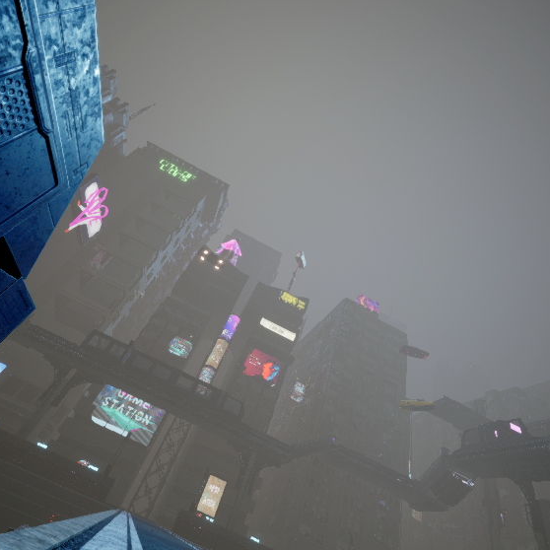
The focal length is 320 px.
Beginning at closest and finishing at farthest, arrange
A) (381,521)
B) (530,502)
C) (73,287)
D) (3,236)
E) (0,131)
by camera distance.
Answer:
1. (0,131)
2. (3,236)
3. (530,502)
4. (381,521)
5. (73,287)

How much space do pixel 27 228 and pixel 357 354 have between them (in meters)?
69.5

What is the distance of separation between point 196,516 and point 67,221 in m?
59.0

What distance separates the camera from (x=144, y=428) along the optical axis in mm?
44660

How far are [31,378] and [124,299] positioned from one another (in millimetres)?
19985

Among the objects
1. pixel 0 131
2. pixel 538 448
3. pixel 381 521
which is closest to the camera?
pixel 0 131

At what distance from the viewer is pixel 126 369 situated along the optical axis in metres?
39.2

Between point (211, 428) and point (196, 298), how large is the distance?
86.1 ft

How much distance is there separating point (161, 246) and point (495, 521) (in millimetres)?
76533

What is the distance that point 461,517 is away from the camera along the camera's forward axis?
72953 mm

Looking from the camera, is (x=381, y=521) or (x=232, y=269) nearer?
(x=381, y=521)

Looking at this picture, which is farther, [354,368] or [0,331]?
[354,368]

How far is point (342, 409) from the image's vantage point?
2286 inches

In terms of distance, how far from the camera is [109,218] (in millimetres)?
68490

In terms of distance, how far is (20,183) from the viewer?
157cm

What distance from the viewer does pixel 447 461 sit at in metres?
41.8

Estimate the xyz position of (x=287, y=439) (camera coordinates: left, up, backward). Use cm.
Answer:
(-247, -3346, -6346)

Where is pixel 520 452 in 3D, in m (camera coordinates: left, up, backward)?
(-26.44, -19.18, -33.69)

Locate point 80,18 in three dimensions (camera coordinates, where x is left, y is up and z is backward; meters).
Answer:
(0.89, 1.18, -1.47)

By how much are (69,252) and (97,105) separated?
70.5 m

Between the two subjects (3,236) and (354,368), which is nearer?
(3,236)

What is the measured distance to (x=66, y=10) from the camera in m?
1.39

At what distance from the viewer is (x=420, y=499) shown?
45.0m
